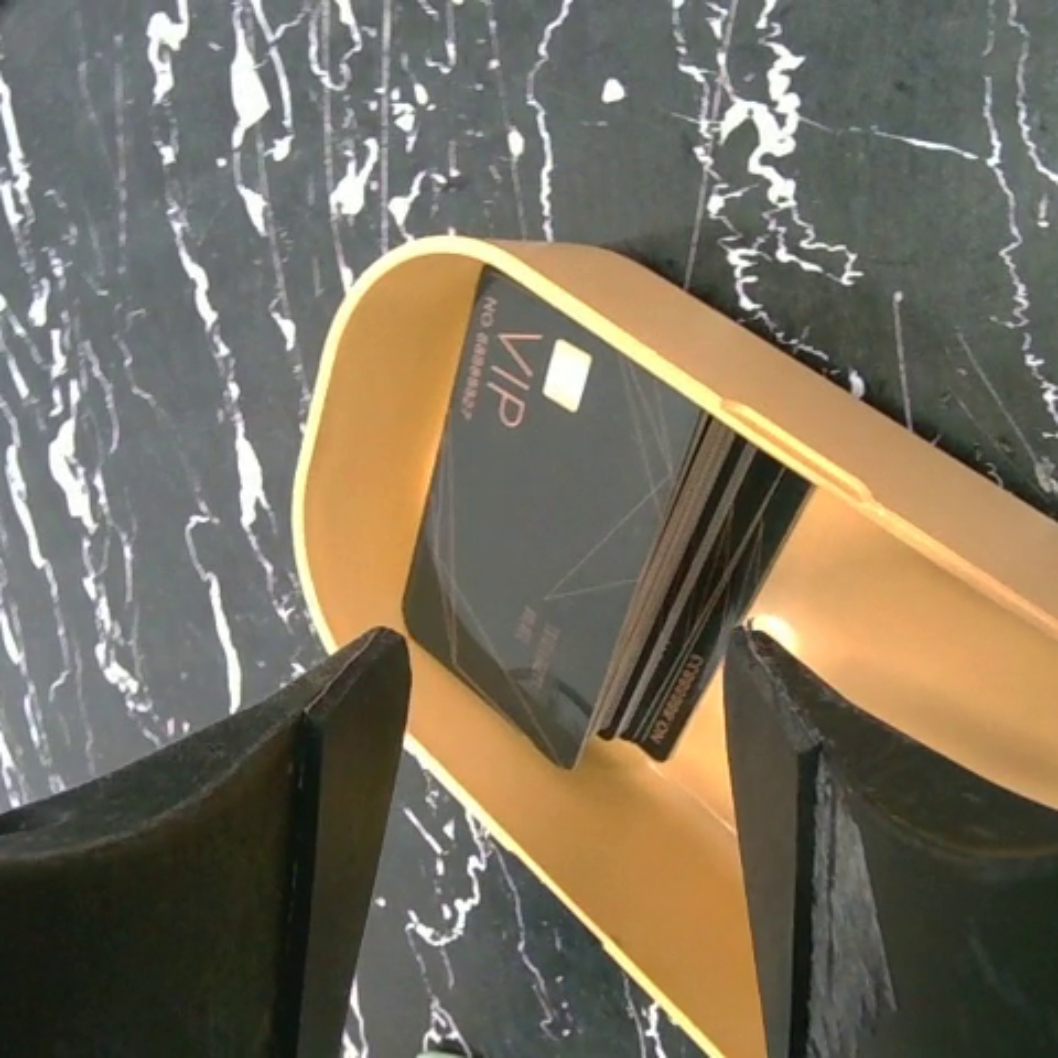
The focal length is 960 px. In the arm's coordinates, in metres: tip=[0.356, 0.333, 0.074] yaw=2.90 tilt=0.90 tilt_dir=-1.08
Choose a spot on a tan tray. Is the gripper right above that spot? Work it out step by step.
Tan tray: pixel (995, 638)
Going straight down, the gripper lands at: (687, 598)
Offset right in the picture ≈ 0.049 m
Offset up in the picture ≈ 0.000 m
Picture right, in the arm's axes = (cos(yaw), sin(yaw)) = (cos(2.90), sin(2.90)) = (-0.971, 0.239)
Picture up, in the arm's axes = (-sin(yaw), cos(yaw)) = (-0.239, -0.971)
Move = offset right · picture right + offset up · picture up = 0.049 · (-0.971, 0.239) + 0.000 · (-0.239, -0.971) = (-0.048, 0.012) m
Goal = tip + move = (0.356, 0.333) + (-0.048, 0.012) = (0.308, 0.345) m
Distance to move = √((-0.048)² + 0.012²) = 0.049 m
Lined up (within 0.02 m)? 0.049 ≥ 0.02, so no
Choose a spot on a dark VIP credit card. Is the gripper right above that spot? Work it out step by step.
Dark VIP credit card: pixel (565, 439)
Going straight down, the gripper lands at: (687, 598)
Offset right in the picture ≈ -0.021 m
Offset up in the picture ≈ 0.029 m
Picture right, in the arm's axes = (cos(yaw), sin(yaw)) = (cos(2.90), sin(2.90)) = (-0.971, 0.239)
Picture up, in the arm's axes = (-sin(yaw), cos(yaw)) = (-0.239, -0.971)
Move = offset right · picture right + offset up · picture up = -0.021 · (-0.971, 0.239) + 0.029 · (-0.239, -0.971) = (0.013, -0.033) m
Goal = tip + move = (0.356, 0.333) + (0.013, -0.033) = (0.369, 0.300) m
Distance to move = √(0.013² + (-0.033)²) = 0.035 m
Lined up (within 0.02 m)? 0.035 ≥ 0.02, so no
